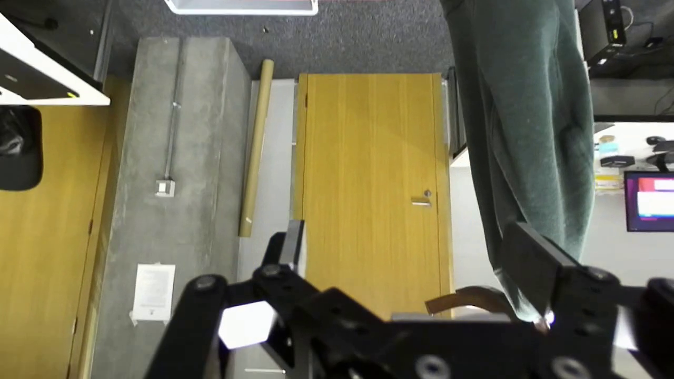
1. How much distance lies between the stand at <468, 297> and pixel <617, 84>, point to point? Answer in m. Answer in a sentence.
The straight-line distance between the stand at <468, 297> and pixel <617, 84> is 3.10 meters.
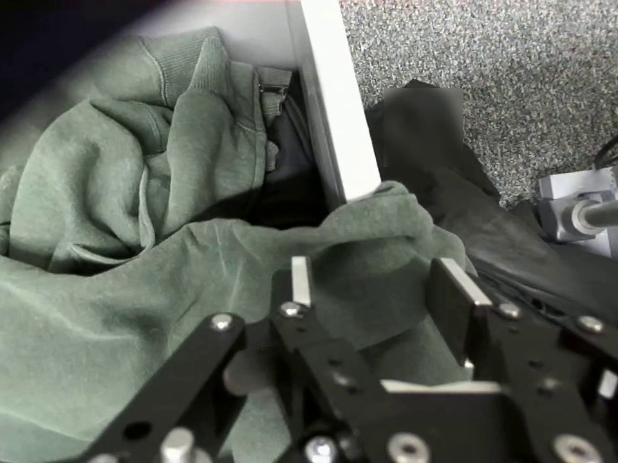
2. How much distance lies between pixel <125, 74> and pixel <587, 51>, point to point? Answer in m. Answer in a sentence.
The straight-line distance between pixel <125, 74> and pixel <587, 51> is 0.93 meters.
